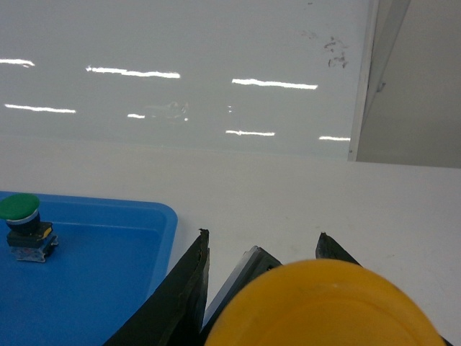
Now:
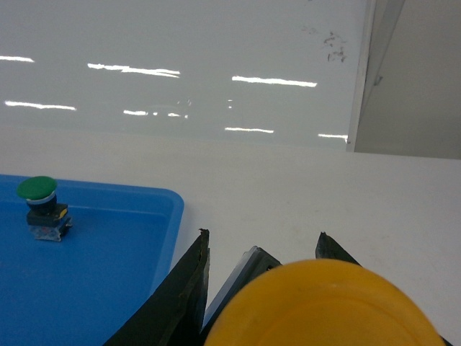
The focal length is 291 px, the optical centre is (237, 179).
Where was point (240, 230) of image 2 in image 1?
[236, 247]
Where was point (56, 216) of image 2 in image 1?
[39, 236]
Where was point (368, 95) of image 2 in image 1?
[370, 102]
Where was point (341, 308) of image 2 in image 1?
on the gripper
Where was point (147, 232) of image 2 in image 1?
[138, 250]
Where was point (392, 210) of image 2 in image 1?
[396, 223]
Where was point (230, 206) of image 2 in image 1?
[226, 221]
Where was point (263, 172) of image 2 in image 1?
[261, 183]
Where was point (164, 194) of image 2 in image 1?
[156, 209]
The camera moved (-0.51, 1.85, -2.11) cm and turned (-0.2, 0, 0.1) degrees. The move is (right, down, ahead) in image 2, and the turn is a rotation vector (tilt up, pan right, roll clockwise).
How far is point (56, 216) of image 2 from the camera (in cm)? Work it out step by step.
In image 1: (39, 236)
Lens distortion: small
Corrected for the turn = (39, 236) rotated by (0.2, 0, -0.1) degrees = (39, 235)
Disparity in y = 235 − 216 = 19 px
Pixels from centre = 235 − 179 = 56 px
Depth = (focal length × move down − pixels from centre × move ahead) ÷ disparity = (291 × 1.85 − 56 × (-2.11)) ÷ 19 = (538.35 − (-118.16)) ÷ 19 = 656.51 ÷ 19 = 34.6 cm
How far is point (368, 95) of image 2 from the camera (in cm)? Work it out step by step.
In image 1: (370, 102)
Lens distortion: small
Corrected for the turn = (370, 102) rotated by (0.2, 0, -0.1) degrees = (370, 101)
Disparity in y = 101 − 95 = 6 px, too small to triangulate
Estimated depth ≈ 67.2 cm
